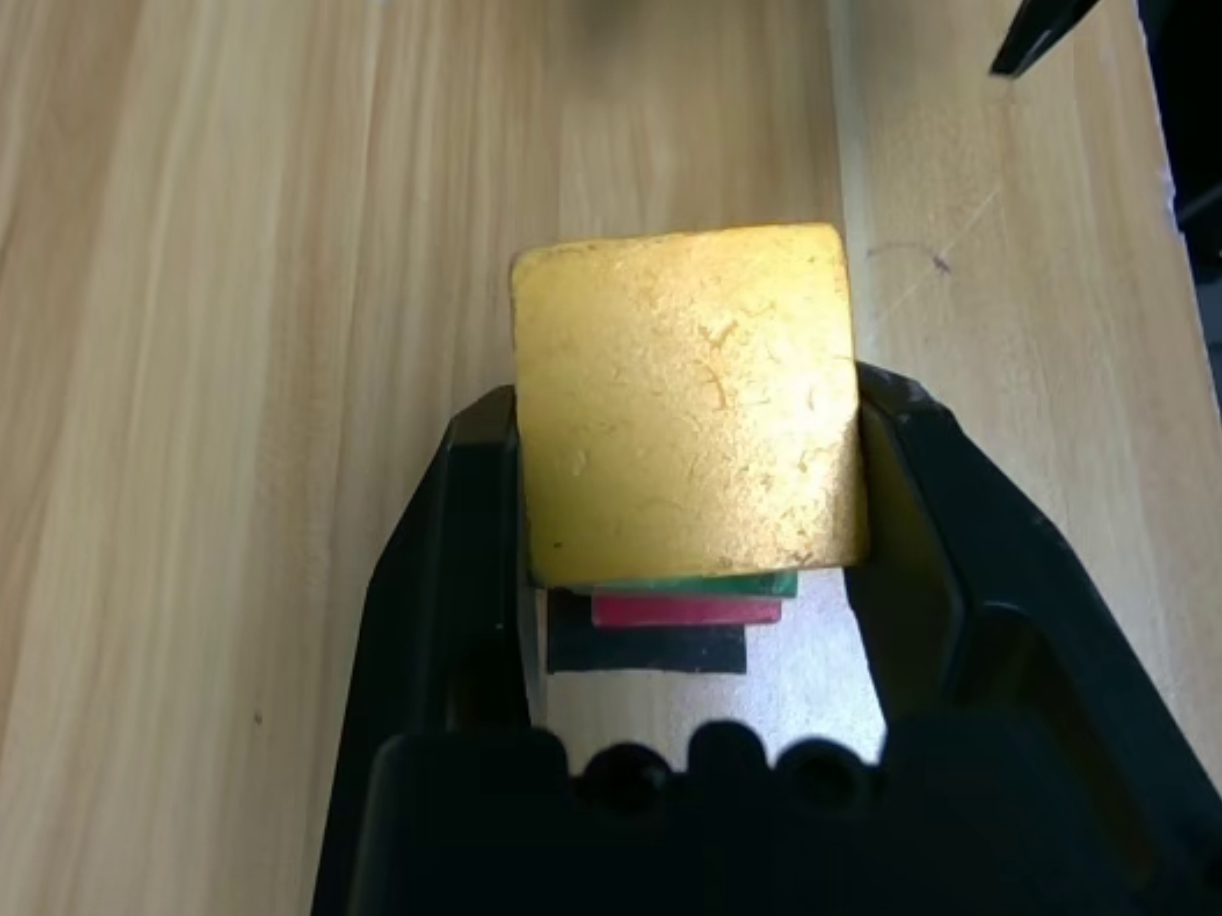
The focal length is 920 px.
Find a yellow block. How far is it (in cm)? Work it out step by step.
Position in the image: (685, 362)
Edge pixels: (518, 421), (857, 390)
Size in pixels = sqrt((857 - 518)^2 + (421 - 390)^2) = 340 px
Actual size ≈ 4.2 cm
Distance = focal length * actual size / size in pixels = 920 * 4.2 / 340 = 11.4 cm
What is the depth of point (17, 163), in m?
0.276
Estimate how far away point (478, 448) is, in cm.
10.6
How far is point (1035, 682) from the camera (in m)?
0.078
